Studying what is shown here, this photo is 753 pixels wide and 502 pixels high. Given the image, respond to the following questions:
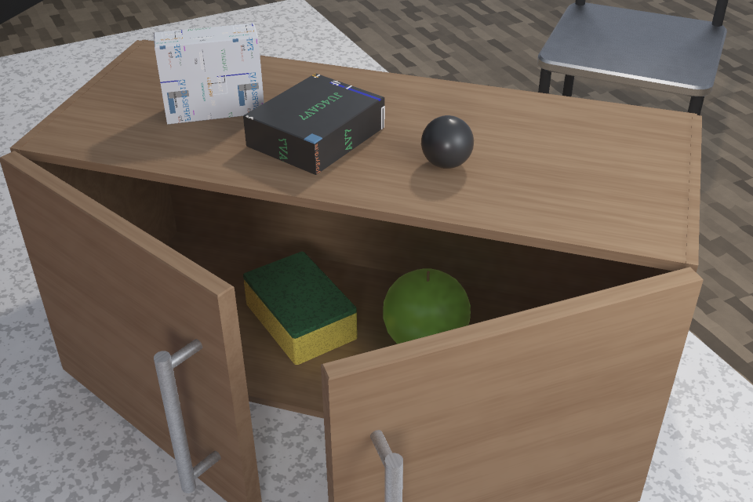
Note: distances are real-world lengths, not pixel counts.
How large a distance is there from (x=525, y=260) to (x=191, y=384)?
1.225 feet

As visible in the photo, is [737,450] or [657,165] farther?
[737,450]

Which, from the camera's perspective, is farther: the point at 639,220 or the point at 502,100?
the point at 502,100

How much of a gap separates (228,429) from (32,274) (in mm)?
412

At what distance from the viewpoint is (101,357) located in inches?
29.94

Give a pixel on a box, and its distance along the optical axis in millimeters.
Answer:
[314,122], 685 millimeters

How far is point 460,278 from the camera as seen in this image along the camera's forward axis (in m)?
0.928

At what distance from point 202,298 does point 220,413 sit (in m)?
0.110

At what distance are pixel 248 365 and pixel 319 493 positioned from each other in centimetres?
15.8

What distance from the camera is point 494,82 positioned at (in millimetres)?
3200

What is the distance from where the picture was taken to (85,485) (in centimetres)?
74.3

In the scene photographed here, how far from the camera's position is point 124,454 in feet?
2.519

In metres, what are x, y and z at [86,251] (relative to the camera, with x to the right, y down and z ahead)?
(-0.217, 0.000, 0.674)

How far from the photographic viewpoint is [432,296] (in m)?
0.807

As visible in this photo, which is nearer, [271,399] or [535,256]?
[271,399]

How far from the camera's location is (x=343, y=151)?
69.8cm

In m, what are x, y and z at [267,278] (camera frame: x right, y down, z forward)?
(-0.106, 0.026, 0.878)

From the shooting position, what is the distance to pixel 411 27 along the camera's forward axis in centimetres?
357.5
